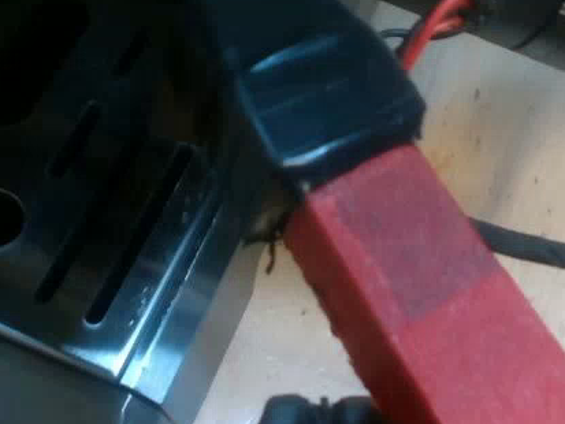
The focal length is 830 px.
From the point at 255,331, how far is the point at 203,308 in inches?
2.27

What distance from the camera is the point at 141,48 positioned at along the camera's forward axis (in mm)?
274

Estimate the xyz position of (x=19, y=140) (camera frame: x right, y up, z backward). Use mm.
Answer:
(-78, 21, -252)

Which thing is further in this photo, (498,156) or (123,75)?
(498,156)

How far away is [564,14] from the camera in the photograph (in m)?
0.217

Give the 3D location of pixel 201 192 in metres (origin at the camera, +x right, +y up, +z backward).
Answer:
(-0.025, 0.006, -0.255)

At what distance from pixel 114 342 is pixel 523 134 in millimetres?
212

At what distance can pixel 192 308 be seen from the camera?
0.242m

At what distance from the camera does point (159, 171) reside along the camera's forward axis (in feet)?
0.837

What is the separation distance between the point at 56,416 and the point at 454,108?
0.712ft

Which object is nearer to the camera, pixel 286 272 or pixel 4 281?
pixel 4 281

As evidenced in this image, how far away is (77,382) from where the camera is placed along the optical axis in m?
0.223

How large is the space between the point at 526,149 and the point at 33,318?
0.730 ft

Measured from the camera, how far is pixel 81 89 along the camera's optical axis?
0.864 ft

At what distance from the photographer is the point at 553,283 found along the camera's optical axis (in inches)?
12.99

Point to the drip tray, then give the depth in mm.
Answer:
[52,190], 246 mm

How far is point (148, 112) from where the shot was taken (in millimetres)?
264

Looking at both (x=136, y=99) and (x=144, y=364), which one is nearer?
(x=144, y=364)
